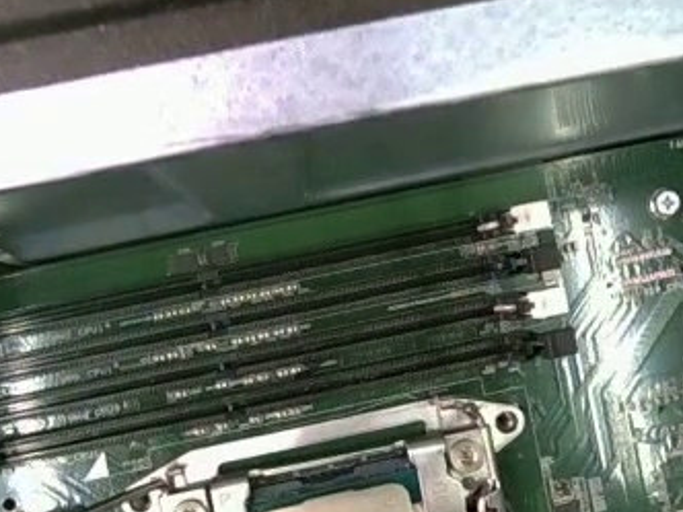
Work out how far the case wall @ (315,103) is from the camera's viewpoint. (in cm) 5.8
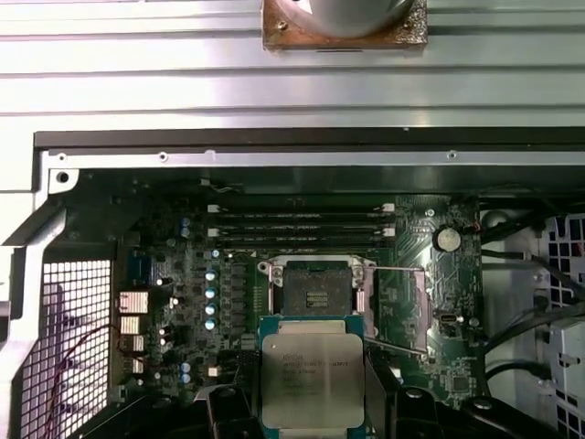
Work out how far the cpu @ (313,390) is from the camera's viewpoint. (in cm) 14.9
